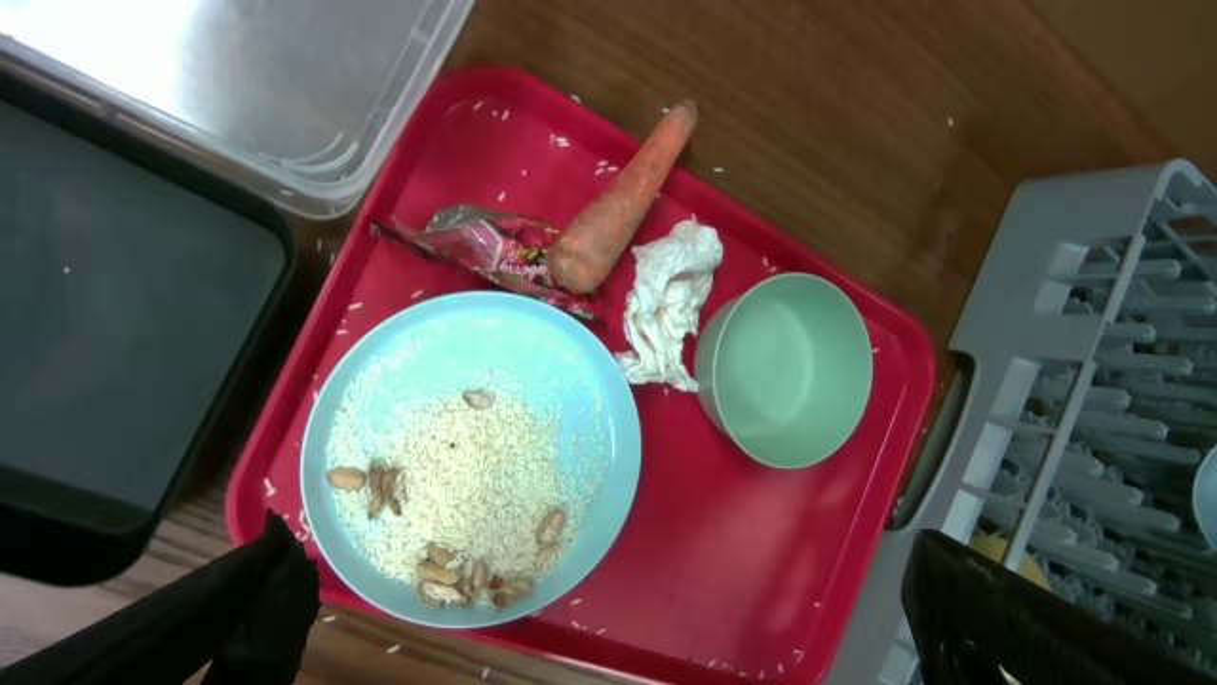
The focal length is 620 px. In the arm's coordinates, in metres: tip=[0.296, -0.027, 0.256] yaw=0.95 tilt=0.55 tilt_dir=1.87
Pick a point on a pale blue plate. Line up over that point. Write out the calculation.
Pale blue plate: at (463, 333)
Spot straight below the gripper: (440, 393)
Gap right in the picture: about 0.013 m
Gap up in the picture: about 0.032 m
Picture right, in the arm's axes = (cos(yaw), sin(yaw)) = (cos(0.95), sin(0.95)) = (0.582, 0.813)
Picture up, in the arm's axes = (-sin(yaw), cos(yaw)) = (-0.813, 0.582)
Move = gap right * picture right + gap up * picture up = 0.013 * (0.582, 0.813) + 0.032 * (-0.813, 0.582) = (-0.018, 0.029) m
New position = tip + move = (0.296, -0.027) + (-0.018, 0.029) = (0.278, 0.002) m
Distance to move = sqrt((-0.018)^2 + 0.029^2) = 0.034 m
Lined up before the move (within 0.02 m)? 0.034 >= 0.02, so no
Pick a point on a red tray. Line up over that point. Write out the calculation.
Red tray: at (725, 583)
Spot straight below the gripper: (440, 393)
Gap right in the picture: about 0.189 m
Gap up in the picture: about -0.135 m
Picture right, in the arm's axes = (cos(yaw), sin(yaw)) = (cos(0.95), sin(0.95)) = (0.582, 0.813)
Picture up, in the arm's axes = (-sin(yaw), cos(yaw)) = (-0.813, 0.582)
Move = gap right * picture right + gap up * picture up = 0.189 * (0.582, 0.813) + (-0.135) * (-0.813, 0.582) = (0.220, 0.075) m
New position = tip + move = (0.296, -0.027) + (0.220, 0.075) = (0.516, 0.048) m
Distance to move = sqrt(0.220^2 + 0.075^2) = 0.232 m
Lined up before the move (within 0.02 m)? 0.232 >= 0.02, so no
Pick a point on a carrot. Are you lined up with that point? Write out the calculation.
Carrot: at (584, 254)
Spot straight below the gripper: (440, 393)
Gap right in the picture: about 0.074 m
Gap up in the picture: about 0.077 m
Picture right, in the arm's axes = (cos(yaw), sin(yaw)) = (cos(0.95), sin(0.95)) = (0.582, 0.813)
Picture up, in the arm's axes = (-sin(yaw), cos(yaw)) = (-0.813, 0.582)
Move = gap right * picture right + gap up * picture up = 0.074 * (0.582, 0.813) + 0.077 * (-0.813, 0.582) = (-0.020, 0.105) m
New position = tip + move = (0.296, -0.027) + (-0.020, 0.105) = (0.276, 0.078) m
Distance to move = sqrt((-0.020)^2 + 0.105^2) = 0.107 m
Lined up (within 0.02 m)? 0.107 >= 0.02, so no
